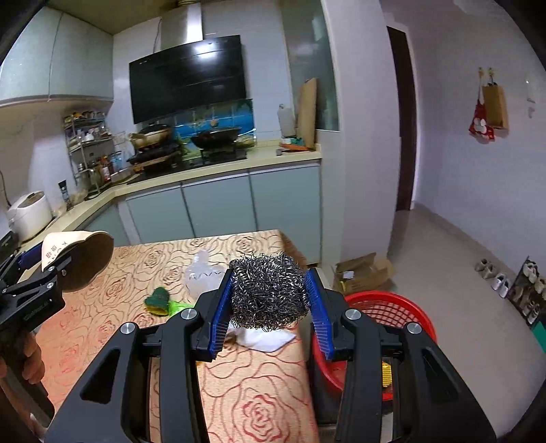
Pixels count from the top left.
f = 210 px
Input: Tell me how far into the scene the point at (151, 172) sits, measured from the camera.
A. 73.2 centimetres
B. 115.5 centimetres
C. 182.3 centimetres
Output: B. 115.5 centimetres
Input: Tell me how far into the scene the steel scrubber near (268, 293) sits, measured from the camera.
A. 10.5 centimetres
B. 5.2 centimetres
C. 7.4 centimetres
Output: A. 10.5 centimetres
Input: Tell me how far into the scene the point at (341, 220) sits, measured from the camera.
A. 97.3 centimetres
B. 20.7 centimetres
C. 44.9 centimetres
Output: A. 97.3 centimetres
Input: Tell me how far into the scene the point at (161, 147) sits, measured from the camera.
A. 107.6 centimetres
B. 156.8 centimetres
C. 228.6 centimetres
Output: A. 107.6 centimetres
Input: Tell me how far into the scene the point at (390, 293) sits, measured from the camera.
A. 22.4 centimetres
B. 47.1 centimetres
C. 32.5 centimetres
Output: C. 32.5 centimetres
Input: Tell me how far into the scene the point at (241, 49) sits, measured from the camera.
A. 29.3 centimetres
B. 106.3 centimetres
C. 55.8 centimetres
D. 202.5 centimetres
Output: B. 106.3 centimetres
